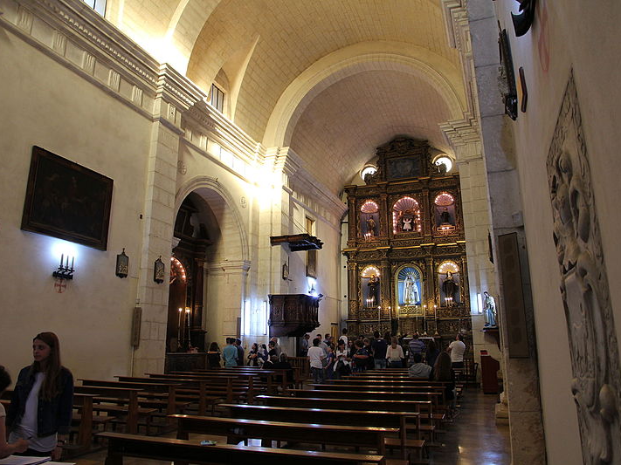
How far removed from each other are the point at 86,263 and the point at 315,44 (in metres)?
10.5

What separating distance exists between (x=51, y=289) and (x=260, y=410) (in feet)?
16.0

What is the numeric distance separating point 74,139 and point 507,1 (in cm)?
744

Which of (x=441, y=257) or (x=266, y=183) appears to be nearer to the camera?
(x=266, y=183)

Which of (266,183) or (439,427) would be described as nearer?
(439,427)

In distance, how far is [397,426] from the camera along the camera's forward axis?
14.6ft

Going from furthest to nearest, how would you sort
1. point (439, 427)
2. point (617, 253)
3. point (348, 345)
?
point (348, 345)
point (439, 427)
point (617, 253)

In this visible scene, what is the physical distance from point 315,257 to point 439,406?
1224 centimetres

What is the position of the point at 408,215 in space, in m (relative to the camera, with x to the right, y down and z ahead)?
(4.58, -0.82, 21.99)

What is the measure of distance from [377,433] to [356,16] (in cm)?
1349

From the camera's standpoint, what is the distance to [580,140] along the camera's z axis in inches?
60.1

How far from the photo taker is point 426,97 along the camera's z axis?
58.5 feet

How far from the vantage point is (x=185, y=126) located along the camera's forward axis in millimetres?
11860

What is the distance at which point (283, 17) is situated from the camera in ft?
45.0

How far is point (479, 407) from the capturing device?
8510 millimetres

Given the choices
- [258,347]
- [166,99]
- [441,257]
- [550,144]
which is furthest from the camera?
[441,257]

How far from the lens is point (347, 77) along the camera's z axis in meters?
16.5

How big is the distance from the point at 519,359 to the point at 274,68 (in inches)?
506

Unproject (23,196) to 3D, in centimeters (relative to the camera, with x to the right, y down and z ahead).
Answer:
(-441, -55, 730)

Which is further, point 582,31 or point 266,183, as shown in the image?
point 266,183

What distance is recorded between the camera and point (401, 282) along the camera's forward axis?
21108mm

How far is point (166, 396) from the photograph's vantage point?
6.59m

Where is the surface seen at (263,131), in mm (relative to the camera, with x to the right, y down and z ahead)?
(-1572, -3381, 15755)
